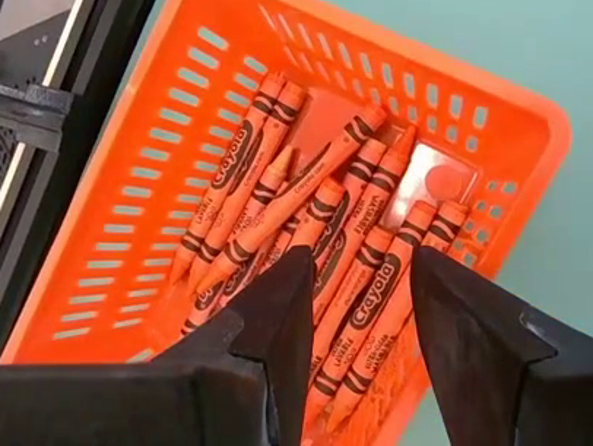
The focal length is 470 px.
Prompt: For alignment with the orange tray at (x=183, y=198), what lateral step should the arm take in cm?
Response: 5.8 centimetres to the left

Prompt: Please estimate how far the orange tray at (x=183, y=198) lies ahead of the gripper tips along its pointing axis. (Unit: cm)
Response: 6.0 centimetres

